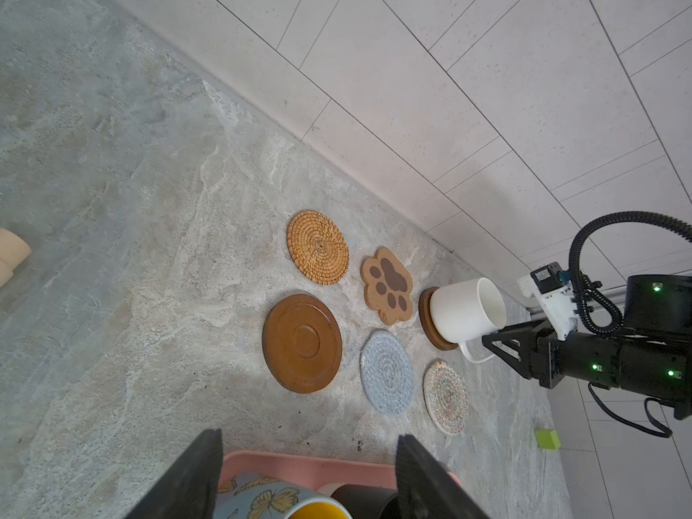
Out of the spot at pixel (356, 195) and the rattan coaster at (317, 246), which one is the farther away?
I think the spot at pixel (356, 195).

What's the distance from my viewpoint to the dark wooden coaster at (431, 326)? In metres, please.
It's about 0.531 m away.

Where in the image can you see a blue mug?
(263, 496)

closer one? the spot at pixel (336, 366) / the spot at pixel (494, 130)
The spot at pixel (336, 366).

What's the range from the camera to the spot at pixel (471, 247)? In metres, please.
The spot at pixel (471, 247) sits about 0.721 m away.

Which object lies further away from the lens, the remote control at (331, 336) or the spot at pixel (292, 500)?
I'd need a view that shows the remote control, and this one doesn't.

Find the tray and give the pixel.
(290, 466)

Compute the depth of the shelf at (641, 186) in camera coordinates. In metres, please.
I can't spot any shelf.

